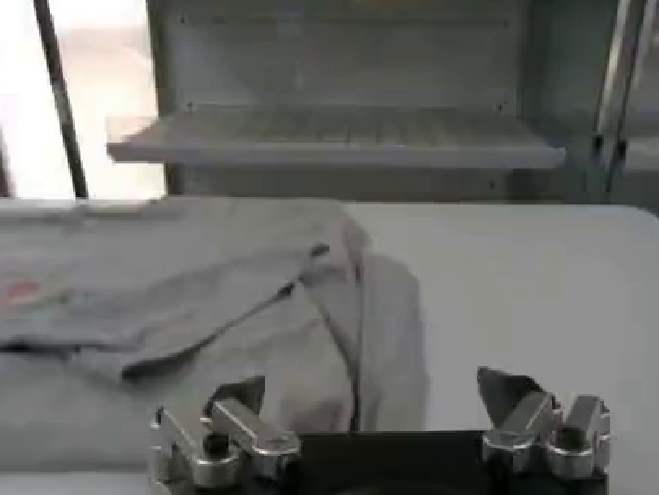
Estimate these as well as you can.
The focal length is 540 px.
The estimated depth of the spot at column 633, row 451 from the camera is 229 millimeters.
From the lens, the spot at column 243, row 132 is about 1183 millimeters away.
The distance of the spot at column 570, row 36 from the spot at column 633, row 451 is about 1034 millimeters.
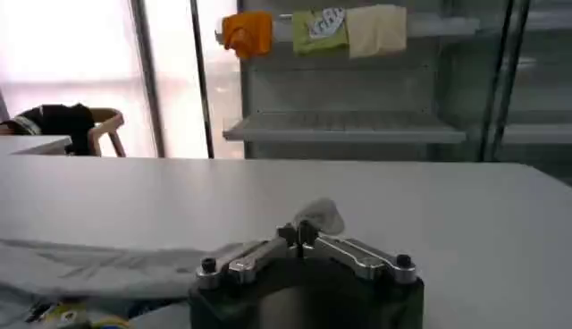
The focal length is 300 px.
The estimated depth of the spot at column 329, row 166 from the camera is 582 millimeters.
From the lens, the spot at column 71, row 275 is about 288 millimeters away.
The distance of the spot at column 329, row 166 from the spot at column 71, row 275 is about 429 millimeters.
